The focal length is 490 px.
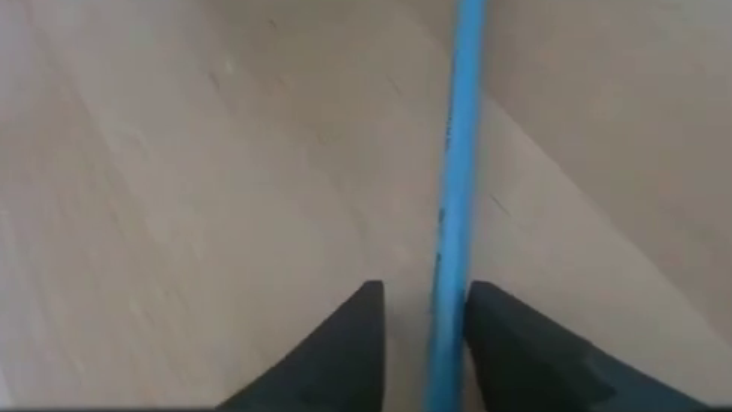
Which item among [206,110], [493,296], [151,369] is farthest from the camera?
[206,110]

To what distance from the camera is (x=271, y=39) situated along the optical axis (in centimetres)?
14.6

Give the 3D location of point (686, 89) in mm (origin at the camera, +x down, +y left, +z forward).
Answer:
(-29, -81, 118)

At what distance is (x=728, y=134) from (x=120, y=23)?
176mm

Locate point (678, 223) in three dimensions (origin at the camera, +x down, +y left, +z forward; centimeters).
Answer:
(0.4, -7.1, 10.6)

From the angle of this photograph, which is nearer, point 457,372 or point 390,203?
point 457,372

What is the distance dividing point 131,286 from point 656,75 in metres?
0.143

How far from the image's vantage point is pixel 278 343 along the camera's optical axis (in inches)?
4.37

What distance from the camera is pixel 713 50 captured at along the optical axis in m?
0.120

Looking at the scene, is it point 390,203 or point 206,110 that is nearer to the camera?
point 390,203

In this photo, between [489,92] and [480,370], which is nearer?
[480,370]

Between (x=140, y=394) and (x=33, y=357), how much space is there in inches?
1.22

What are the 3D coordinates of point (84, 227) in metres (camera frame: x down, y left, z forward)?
(0.006, 0.074, 0.132)

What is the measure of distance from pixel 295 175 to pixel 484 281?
0.055 meters

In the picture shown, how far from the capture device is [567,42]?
0.129m

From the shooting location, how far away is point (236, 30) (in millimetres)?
150

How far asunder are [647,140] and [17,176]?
0.170 metres

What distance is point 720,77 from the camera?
0.385 ft

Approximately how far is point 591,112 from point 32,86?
164 millimetres

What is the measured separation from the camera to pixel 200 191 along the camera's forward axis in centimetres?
13.0

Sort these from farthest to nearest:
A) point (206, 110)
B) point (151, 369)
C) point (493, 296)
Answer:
point (206, 110) → point (151, 369) → point (493, 296)

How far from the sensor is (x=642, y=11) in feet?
0.422

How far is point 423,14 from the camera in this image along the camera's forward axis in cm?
14.0
